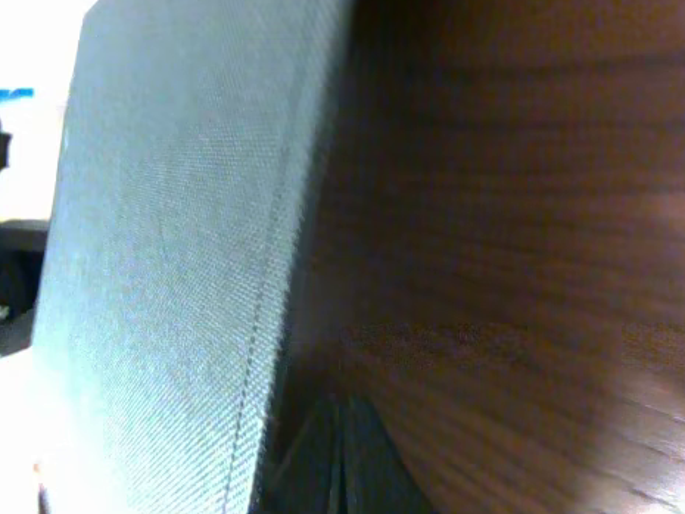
the surface at [478, 159] range from camera	4.7 inches
farther of the surface at [464, 124] and the surface at [12, 295]	the surface at [12, 295]
the surface at [41, 245] camera depth	8.7 inches
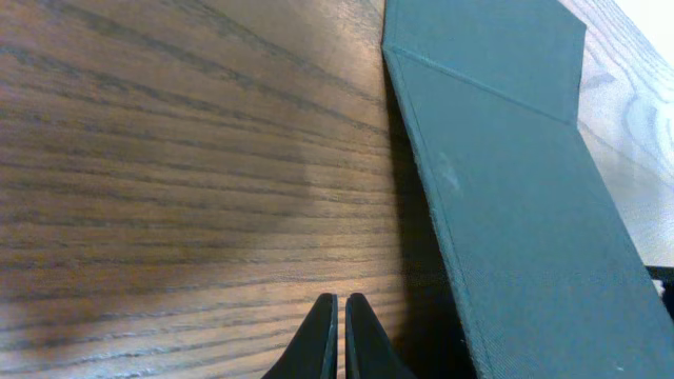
the surface at [517, 117] range from camera	7.4 inches
farther of the surface at [157, 77] and the surface at [345, 195]	the surface at [345, 195]
the surface at [134, 42] camera depth	3.6 inches
